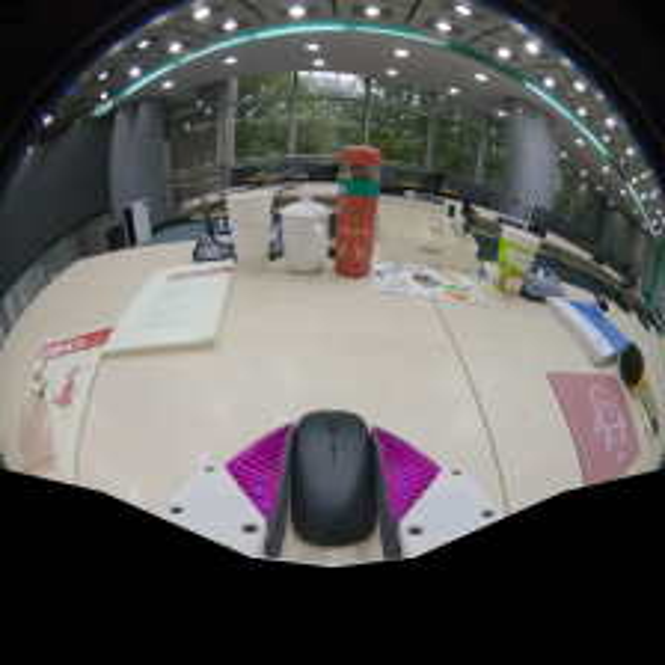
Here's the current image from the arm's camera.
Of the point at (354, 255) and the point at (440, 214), the point at (440, 214) is higher.
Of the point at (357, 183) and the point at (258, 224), the point at (357, 183) is higher.
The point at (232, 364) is 0 cm above the table.
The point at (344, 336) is 0 cm above the table.
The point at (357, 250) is 5 cm above the table.
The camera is 19 cm above the table.
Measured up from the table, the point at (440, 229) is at 7 cm.
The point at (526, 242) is 12 cm above the table.
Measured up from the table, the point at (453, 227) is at 8 cm.
